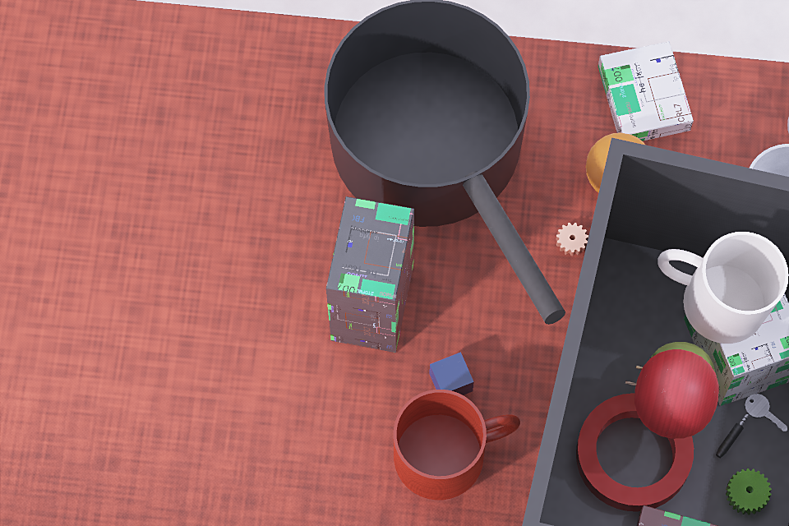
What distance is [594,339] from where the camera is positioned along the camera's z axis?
2.255m

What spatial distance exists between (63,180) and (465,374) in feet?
1.505

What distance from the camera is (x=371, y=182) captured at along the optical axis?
87.45 inches

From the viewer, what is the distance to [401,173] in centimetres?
231.4

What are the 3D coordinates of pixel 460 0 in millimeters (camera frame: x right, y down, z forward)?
(90, -358, 3121)

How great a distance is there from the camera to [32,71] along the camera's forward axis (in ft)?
7.738

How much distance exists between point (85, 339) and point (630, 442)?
545mm

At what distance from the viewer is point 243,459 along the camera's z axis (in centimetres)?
221.8

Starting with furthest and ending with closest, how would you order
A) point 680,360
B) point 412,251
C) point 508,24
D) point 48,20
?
1. point 508,24
2. point 48,20
3. point 412,251
4. point 680,360

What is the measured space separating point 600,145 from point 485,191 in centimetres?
15.3

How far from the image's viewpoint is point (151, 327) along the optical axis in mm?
2264

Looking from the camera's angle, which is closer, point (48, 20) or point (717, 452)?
point (717, 452)

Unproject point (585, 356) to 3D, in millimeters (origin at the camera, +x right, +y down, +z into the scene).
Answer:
(188, 92, 2249)

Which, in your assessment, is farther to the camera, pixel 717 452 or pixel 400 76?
pixel 400 76

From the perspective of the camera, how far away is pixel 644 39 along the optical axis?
3.100 meters

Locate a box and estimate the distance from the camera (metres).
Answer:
(371, 274), 2.113 metres

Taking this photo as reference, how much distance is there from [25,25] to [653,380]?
0.772 metres

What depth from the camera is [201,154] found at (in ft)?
7.632
